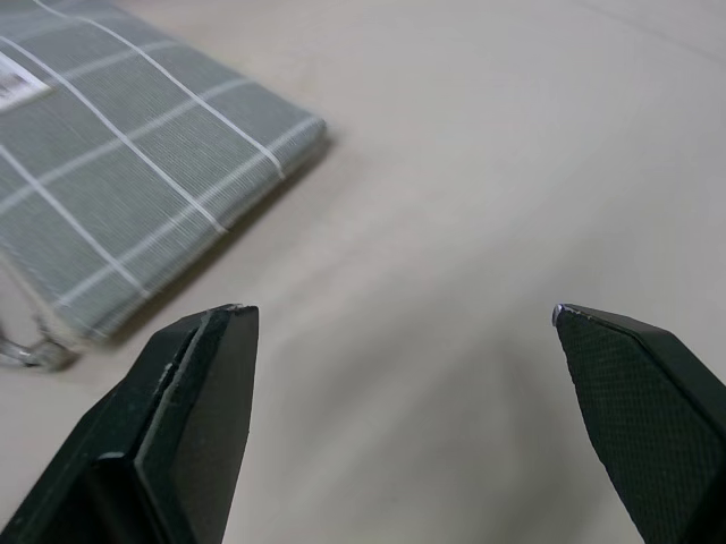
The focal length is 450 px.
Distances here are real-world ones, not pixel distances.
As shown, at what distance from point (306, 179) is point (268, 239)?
0.031 metres

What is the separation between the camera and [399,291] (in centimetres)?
16.0

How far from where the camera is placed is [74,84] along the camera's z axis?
199 millimetres

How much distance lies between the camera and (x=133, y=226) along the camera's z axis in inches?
6.42

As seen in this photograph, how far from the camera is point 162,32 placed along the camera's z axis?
22.3cm

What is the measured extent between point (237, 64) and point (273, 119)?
0.139 feet

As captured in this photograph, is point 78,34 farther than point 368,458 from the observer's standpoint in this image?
Yes

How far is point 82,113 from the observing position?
0.622ft

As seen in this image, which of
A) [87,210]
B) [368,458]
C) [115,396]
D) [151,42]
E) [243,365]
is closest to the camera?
[115,396]

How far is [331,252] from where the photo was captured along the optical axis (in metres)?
0.168

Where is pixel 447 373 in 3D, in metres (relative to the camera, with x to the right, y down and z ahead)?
(0.029, 0.032, 0.142)

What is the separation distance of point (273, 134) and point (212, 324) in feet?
0.442

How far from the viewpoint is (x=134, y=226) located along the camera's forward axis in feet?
0.535

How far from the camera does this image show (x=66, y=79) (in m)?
0.200

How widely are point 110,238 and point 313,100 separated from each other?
10.5cm

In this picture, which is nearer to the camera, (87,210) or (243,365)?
(243,365)

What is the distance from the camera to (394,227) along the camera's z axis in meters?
0.173

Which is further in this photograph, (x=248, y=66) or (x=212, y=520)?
(x=248, y=66)

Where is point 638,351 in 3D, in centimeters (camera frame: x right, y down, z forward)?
(4.6, 1.3, 7.3)

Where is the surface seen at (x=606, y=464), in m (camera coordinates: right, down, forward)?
(0.045, 0.035, 0.081)

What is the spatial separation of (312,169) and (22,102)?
12.8 centimetres

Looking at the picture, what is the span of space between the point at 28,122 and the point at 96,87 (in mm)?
32

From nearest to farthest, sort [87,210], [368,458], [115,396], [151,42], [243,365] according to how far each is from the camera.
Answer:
[115,396] < [243,365] < [368,458] < [87,210] < [151,42]
